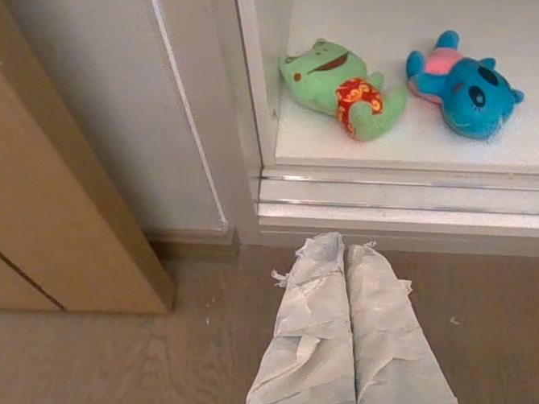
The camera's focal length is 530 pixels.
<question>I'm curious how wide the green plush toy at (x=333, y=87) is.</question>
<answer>~0.100 m</answer>
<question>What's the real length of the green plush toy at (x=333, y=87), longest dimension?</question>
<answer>~0.179 m</answer>
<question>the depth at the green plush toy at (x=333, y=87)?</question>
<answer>~0.753 m</answer>
